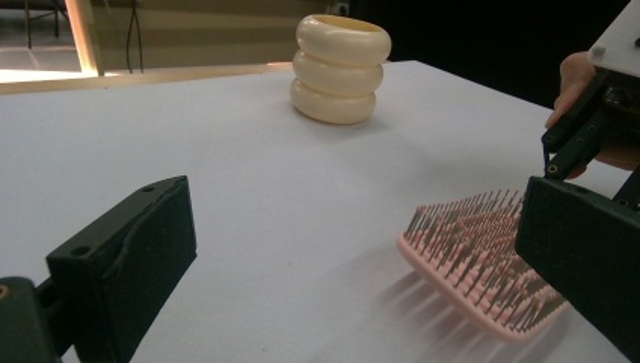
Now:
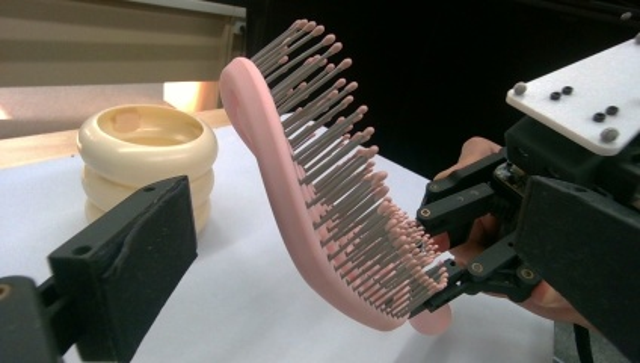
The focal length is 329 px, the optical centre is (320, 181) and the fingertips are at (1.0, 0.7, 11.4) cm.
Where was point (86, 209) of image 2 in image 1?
[292, 91]
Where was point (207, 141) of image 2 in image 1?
[384, 35]
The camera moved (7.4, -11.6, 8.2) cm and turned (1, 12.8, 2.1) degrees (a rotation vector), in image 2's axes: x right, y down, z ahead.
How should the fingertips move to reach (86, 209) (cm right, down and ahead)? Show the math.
Same point in image 1: (292, 91)
Lens distortion: small
Corrected for the turn = (292, 91) rotated by (-1, -12.8, -2.1) degrees = (212, 96)
Disparity in x = 212 - 86 = 126 px
Pixels from centre = 212 - 320 = -108 px
Depth = (focal length * move right - pixels from centre * move ahead) / disparity = (329 * 7.4 - (-108) * 8.2) / 126 = (2434.6 - (-885.6)) / 126 = 3320.2 / 126 = 26.4 cm
Right of the camera ~ -19.0 cm
Down from the camera ~ 2.2 cm
From the fingertips = (right, down, depth) - fingertips = (-19.0, 2.2, 26.4) - (1.0, 0.7, 11.4) = (-20.0, 1.5, 15.0) cm
Is that point where the fingertips would close? no
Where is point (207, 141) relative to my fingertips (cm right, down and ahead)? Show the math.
Same point in image 1: (384, 35)
Lens distortion: small
Corrected for the turn = (384, 35) rotated by (-1, -12.8, -2.1) degrees = (304, 43)
Disparity in y = 43 - 141 = -98 px
Pixels from centre = 43 - 181 = -138 px
Depth = (focal length * move down - pixels from centre * move ahead) / disparity = (329 * (-11.6) - (-138) * 8.2) / (-98) = (-3816.4 - (-1131.6)) / (-98) = -2684.8 / (-98) = 27.4 cm
Right of the camera = (x - centre x) * depth / focal length = (207 - 320) * 27.4 / 329 = -9.4 cm
Down from the camera = (y - centre y) * depth / focal length = (141 - 181) * 27.4 / 329 = -3.3 cm
From the fingertips = (right, down, depth) - fingertips = (-9.4, -3.3, 27.4) - (1.0, 0.7, 11.4) = (-10.4, -4.0, 16.0) cm
Is that point where the fingertips would close? no
